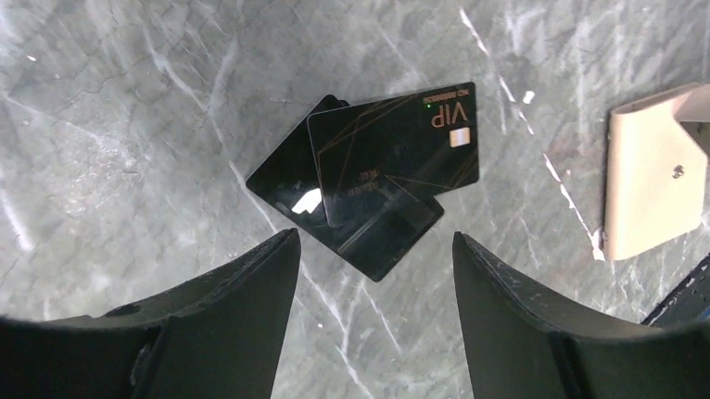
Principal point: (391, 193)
In the camera frame (x right, y down, z forward), what are the coordinates of the black card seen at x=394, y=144 if the origin is placed at the point where the gripper's fingertips meet? Use cm. -> (0.7, -4.0, 4.1)
